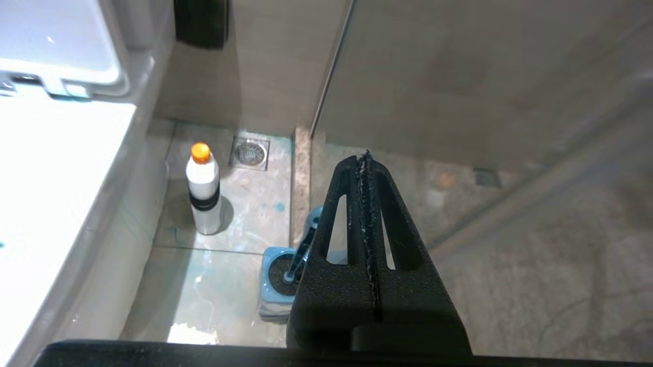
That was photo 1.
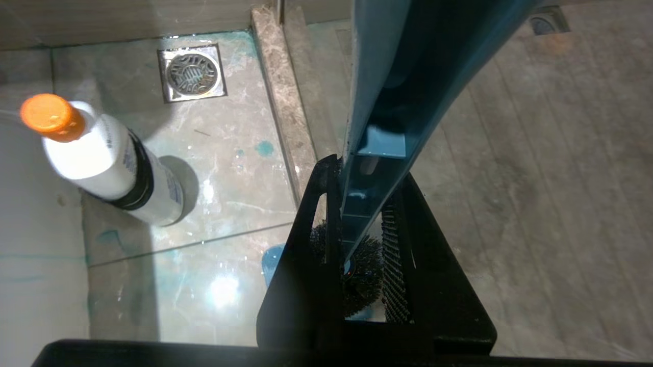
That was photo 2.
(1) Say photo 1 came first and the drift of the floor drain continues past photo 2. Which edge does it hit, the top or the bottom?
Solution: the top
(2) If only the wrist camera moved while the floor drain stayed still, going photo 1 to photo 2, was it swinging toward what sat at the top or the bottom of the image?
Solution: the bottom
